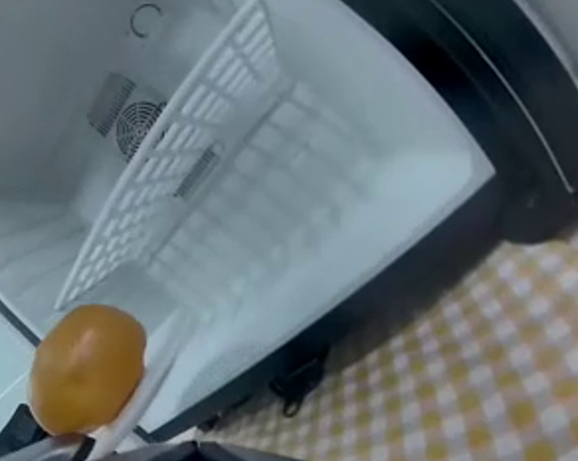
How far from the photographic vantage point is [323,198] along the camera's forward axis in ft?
1.264

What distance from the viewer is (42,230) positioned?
0.315 metres

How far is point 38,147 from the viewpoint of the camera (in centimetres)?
33.3

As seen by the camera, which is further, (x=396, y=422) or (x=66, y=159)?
(x=66, y=159)

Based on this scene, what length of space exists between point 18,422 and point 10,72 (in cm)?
109.2

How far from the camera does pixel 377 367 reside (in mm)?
195

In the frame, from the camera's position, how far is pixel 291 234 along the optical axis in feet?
1.306

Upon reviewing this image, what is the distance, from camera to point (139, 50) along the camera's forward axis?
0.343 meters

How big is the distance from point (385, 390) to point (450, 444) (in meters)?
0.060

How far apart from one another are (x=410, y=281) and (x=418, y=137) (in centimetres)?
9.9

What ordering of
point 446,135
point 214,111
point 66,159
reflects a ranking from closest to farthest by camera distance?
point 446,135
point 214,111
point 66,159

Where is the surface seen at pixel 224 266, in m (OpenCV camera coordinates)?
(-0.090, 0.049, 0.415)

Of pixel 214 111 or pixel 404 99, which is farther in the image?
pixel 214 111

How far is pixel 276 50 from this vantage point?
0.290 metres

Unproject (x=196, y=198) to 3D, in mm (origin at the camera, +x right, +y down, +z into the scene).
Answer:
(-122, -46, 394)

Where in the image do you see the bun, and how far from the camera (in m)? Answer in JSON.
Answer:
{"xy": [90, 363], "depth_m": 0.124}

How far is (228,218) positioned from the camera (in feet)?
1.313

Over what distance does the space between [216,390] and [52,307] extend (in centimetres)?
21.1
